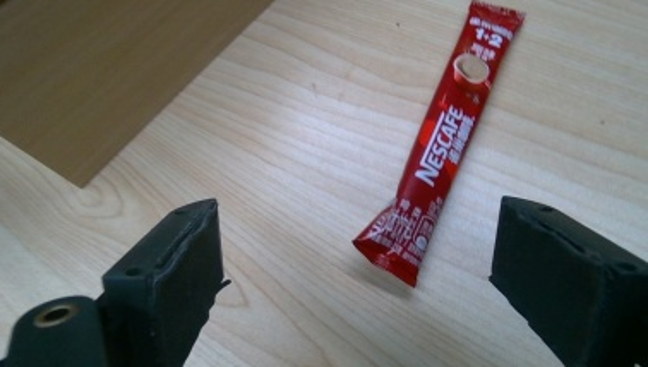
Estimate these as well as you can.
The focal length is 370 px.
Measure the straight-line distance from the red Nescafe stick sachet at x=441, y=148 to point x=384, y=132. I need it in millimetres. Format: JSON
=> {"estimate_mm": 27}
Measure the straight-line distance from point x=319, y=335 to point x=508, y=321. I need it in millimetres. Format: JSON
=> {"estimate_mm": 65}
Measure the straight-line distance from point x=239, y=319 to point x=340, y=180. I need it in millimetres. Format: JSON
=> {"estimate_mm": 69}
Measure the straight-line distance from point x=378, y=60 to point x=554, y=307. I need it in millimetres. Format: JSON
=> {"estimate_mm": 148}
